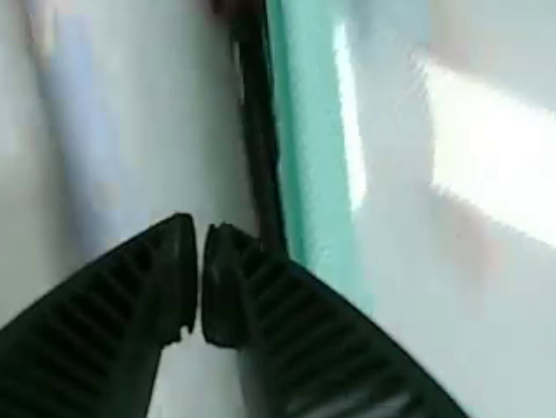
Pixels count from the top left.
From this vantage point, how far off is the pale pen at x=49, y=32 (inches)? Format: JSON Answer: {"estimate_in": 7.3}
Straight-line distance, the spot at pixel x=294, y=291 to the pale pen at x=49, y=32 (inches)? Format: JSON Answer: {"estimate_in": 4.1}
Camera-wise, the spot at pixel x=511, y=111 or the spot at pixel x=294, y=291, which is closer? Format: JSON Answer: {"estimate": "spot at pixel x=294, y=291"}
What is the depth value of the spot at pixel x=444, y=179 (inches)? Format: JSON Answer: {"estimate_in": 8.1}
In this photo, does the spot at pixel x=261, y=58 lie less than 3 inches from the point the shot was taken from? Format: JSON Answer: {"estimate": false}
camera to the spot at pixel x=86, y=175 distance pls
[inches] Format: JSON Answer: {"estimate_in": 7.2}
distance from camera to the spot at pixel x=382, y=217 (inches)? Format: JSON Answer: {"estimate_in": 7.8}
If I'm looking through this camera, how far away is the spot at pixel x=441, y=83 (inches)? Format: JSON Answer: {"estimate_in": 8.4}
